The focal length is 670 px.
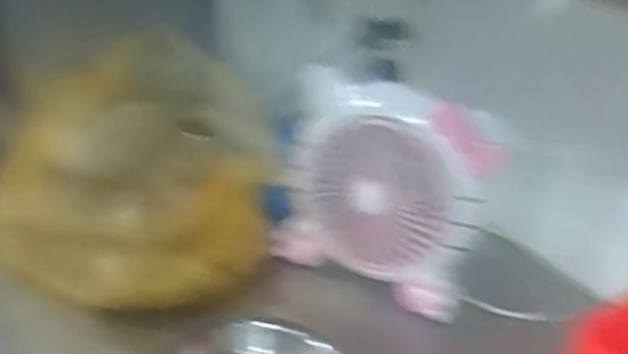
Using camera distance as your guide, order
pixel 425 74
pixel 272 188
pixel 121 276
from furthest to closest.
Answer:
pixel 425 74 > pixel 272 188 > pixel 121 276

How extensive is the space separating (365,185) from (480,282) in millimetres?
183

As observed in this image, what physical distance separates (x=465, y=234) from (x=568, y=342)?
0.615ft

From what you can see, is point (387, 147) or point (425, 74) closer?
point (387, 147)

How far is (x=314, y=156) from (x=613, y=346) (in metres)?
0.421

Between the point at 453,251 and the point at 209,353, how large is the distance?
1.069 feet

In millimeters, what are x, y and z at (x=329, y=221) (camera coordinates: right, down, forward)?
(21, 58, 877)

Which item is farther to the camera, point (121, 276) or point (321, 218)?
point (321, 218)

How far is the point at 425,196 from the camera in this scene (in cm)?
80.8

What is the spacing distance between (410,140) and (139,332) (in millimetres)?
394

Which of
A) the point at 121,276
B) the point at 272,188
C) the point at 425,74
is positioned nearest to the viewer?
the point at 121,276

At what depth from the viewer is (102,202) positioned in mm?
805

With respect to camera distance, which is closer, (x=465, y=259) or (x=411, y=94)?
(x=465, y=259)

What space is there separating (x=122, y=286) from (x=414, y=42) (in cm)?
57.3

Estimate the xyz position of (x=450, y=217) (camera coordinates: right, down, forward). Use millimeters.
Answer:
(160, 47, 784)

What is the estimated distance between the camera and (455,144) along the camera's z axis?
2.610 feet

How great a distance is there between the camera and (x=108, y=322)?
793 millimetres

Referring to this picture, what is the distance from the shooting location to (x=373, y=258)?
2.792 feet

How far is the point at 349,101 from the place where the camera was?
2.718ft

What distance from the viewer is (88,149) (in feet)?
3.158

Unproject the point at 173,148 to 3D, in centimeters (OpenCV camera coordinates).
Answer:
(-19.6, -4.0, 93.1)

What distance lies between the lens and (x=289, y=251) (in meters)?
0.886

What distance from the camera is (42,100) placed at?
81.6cm
